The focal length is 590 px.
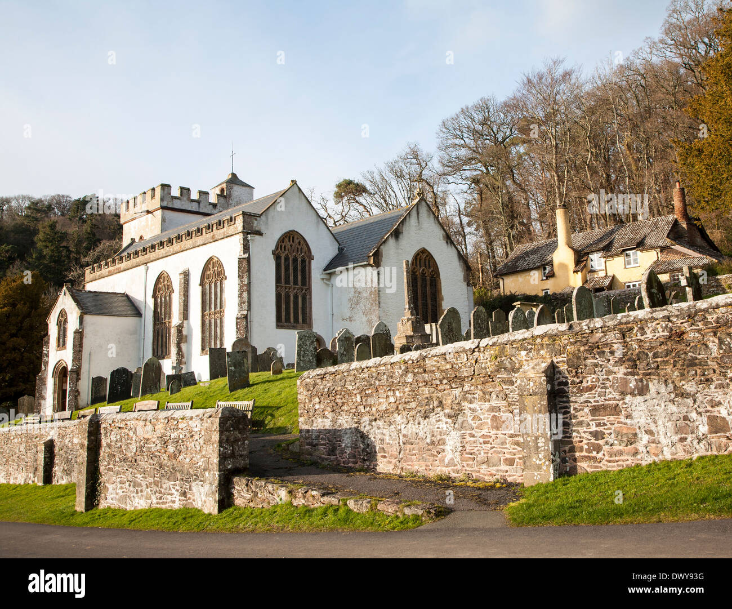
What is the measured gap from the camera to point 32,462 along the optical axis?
18.1m

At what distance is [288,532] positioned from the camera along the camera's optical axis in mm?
8797

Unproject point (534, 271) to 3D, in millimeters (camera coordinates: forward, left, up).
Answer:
(40250, -11444, 2216)

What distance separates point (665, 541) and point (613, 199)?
40909mm

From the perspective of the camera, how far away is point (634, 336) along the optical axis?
855 cm

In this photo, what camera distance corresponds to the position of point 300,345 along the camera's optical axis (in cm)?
2048

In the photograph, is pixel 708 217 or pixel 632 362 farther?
pixel 708 217

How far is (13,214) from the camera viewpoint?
241 ft

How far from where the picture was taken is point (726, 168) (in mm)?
26578

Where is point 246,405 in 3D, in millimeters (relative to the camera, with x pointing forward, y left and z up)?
(17438, 3501, -2963)

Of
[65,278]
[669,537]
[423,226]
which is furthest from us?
[65,278]

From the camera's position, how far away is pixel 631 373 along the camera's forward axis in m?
8.54

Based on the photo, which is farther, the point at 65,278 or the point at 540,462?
the point at 65,278

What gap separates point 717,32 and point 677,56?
15.4m

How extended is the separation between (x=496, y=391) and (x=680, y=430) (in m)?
2.88

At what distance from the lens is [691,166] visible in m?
28.3

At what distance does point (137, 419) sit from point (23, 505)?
18.6 feet

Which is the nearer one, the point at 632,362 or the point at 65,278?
the point at 632,362

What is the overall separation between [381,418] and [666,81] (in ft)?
130

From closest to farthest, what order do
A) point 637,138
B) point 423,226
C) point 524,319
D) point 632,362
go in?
point 632,362, point 524,319, point 423,226, point 637,138

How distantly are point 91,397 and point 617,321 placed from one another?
89.3 ft

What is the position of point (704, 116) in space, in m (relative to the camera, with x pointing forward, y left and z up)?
(27.52, -15.71, 8.70)

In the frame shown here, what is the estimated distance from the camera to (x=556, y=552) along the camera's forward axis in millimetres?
6066
